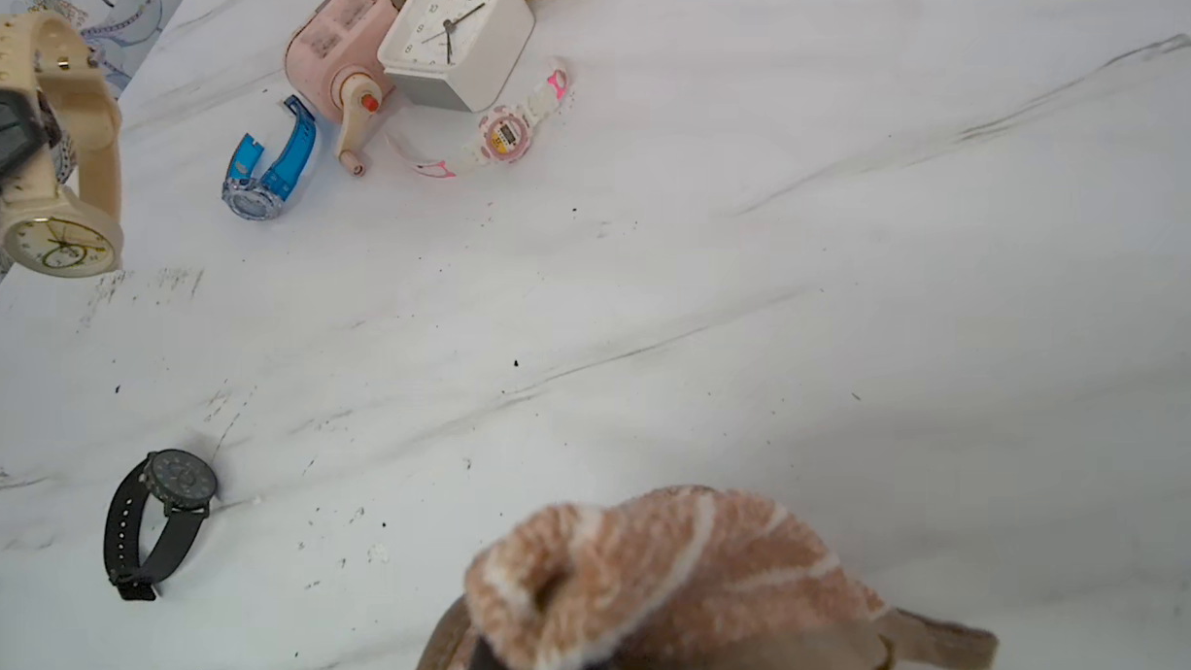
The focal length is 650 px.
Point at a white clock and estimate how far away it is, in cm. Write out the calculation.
Location: (452, 45)
Edges: (403, 6), (514, 63)
Size in pixels = √((514 − 403)² + (63 − 6)²) = 125 px
Physical size ≈ 9.1 cm
Depth = focal length × physical size ÷ size in pixels = 650 × 9.1 ÷ 125 = 47.3 cm
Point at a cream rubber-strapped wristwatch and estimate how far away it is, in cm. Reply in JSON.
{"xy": [63, 239], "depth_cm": 18.1}
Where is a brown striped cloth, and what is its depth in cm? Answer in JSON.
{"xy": [692, 586], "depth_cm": 8.3}
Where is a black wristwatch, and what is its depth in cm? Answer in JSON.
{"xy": [174, 478], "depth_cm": 37.6}
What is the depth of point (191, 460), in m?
0.39
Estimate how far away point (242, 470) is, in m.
0.39
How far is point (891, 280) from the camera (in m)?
0.29
